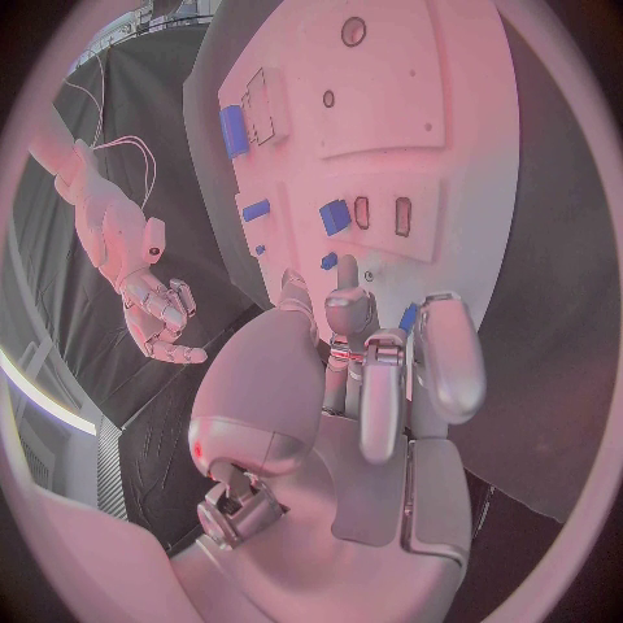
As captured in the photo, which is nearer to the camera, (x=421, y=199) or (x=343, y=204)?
(x=421, y=199)

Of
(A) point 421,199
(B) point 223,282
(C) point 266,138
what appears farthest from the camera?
(B) point 223,282

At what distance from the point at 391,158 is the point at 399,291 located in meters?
0.096

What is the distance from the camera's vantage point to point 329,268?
0.203 meters

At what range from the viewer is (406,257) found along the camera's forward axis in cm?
13.7

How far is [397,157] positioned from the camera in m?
0.104

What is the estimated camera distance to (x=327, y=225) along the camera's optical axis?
5.72 inches

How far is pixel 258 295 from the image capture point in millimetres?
512

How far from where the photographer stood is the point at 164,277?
0.880 meters

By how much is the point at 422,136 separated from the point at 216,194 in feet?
1.721

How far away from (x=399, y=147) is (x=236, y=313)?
4.964ft

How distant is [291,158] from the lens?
0.577 ft

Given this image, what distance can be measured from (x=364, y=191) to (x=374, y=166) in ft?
0.063

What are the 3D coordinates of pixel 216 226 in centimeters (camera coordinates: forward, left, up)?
(55.2, 35.9, 25.2)

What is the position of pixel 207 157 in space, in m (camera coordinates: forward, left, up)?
(0.362, 0.300, 0.346)

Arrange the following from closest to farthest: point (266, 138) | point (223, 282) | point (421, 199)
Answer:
point (421, 199), point (266, 138), point (223, 282)

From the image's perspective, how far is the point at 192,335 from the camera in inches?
46.31

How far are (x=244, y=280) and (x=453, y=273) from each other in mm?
575

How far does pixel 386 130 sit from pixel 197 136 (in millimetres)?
560

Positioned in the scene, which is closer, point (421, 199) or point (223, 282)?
point (421, 199)

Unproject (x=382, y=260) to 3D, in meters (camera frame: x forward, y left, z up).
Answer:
(0.158, -0.064, 0.041)

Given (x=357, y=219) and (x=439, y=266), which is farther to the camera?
(x=357, y=219)

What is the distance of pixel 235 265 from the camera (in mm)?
569
